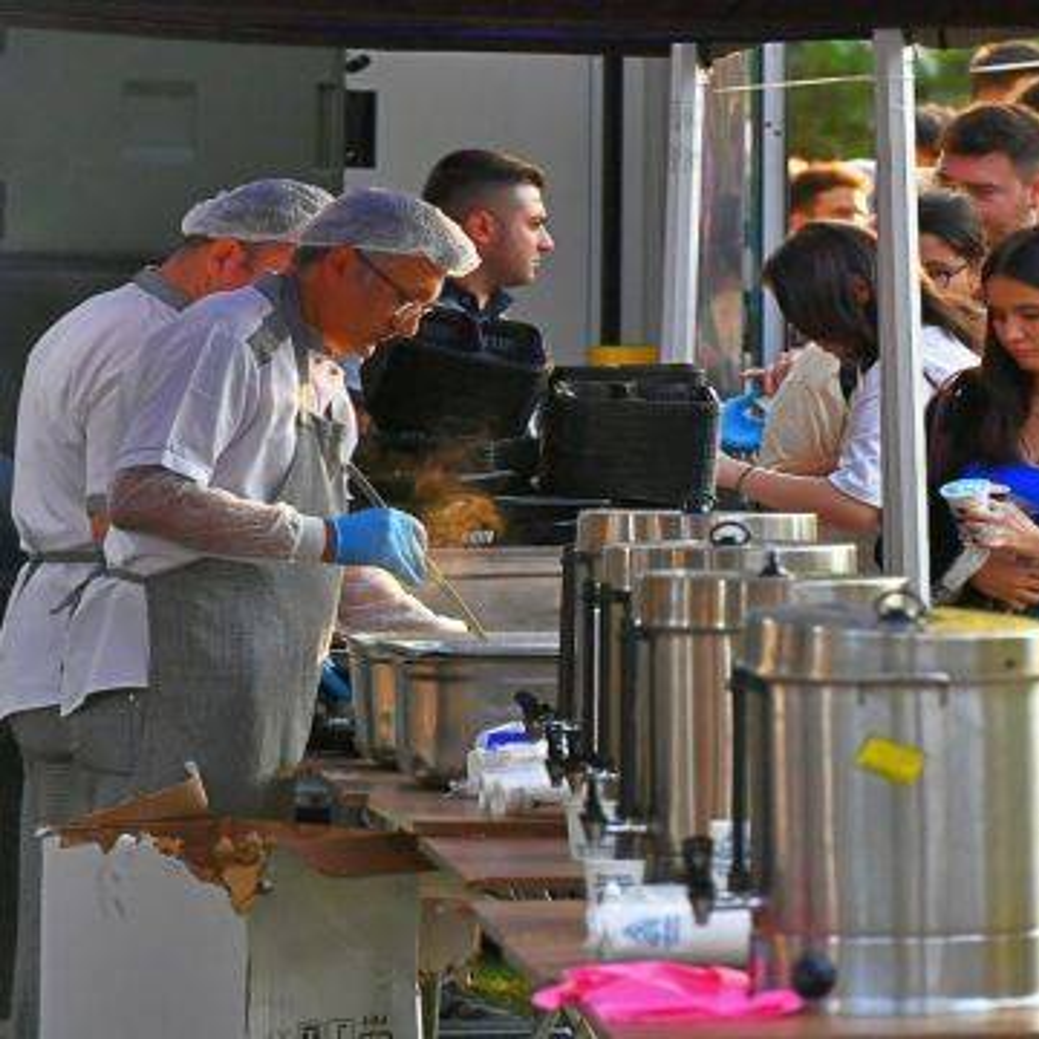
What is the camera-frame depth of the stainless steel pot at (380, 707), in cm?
1410.2
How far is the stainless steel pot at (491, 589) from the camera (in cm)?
1637.3
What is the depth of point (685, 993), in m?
8.397
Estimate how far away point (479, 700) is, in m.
13.517
